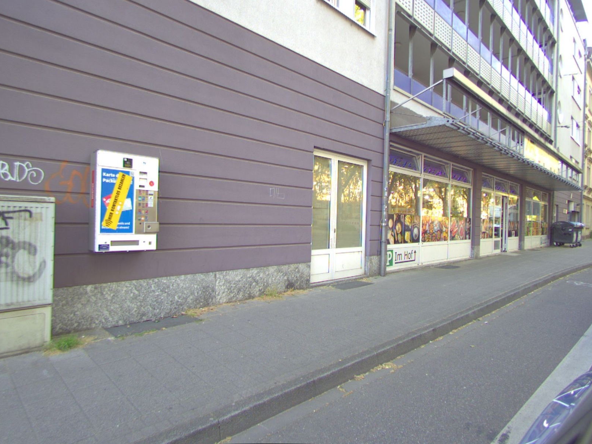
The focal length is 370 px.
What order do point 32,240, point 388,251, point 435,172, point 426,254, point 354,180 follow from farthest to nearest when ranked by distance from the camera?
point 435,172, point 426,254, point 388,251, point 354,180, point 32,240

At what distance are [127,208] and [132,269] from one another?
745 millimetres

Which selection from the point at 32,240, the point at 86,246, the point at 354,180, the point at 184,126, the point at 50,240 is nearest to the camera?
the point at 32,240

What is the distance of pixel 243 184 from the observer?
17.7 feet

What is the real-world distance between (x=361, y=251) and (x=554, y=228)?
19.8 metres

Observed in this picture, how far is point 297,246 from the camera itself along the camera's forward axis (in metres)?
6.30

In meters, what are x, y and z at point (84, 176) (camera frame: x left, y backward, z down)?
(2.28, -3.79, -0.47)

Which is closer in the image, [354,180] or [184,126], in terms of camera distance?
[184,126]

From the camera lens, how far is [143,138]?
4253mm

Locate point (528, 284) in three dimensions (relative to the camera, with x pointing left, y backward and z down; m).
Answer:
(-5.06, -8.43, 1.31)

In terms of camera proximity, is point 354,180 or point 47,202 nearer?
point 47,202

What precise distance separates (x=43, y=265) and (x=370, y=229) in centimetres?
624

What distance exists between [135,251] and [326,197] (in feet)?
12.9

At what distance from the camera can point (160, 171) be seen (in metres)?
4.43

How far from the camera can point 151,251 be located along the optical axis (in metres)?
4.34

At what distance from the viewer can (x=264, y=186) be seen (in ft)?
18.7

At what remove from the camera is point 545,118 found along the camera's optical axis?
20.6 meters

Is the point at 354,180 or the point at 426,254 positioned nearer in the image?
the point at 354,180

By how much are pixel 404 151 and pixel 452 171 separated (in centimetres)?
468

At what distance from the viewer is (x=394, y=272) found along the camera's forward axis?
8.68 metres

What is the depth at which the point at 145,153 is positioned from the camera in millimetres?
4274

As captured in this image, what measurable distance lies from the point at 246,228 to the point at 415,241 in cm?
584

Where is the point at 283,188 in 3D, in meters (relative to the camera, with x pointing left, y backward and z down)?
(0.21, -6.01, -0.53)
